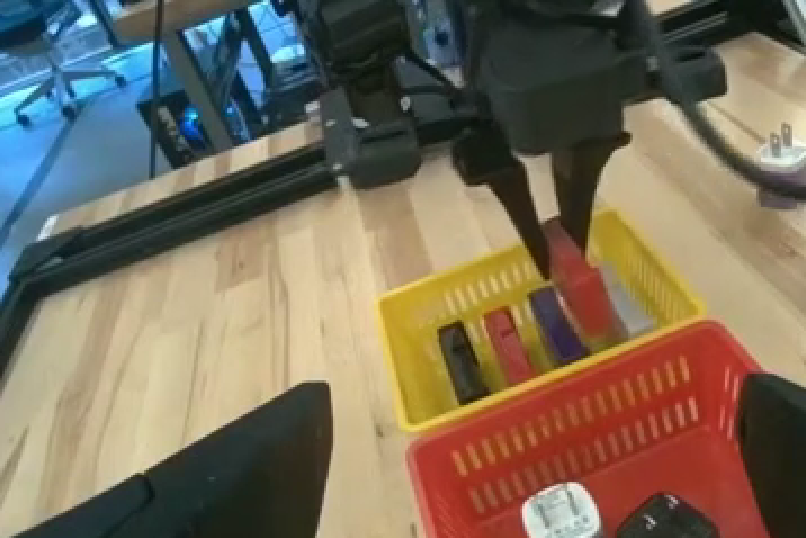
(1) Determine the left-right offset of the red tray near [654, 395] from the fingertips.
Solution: Something like 7.1 centimeters right.
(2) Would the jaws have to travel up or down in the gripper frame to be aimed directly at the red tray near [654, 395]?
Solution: You'd move down.
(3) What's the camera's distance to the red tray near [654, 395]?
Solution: Roughly 33.8 centimeters.
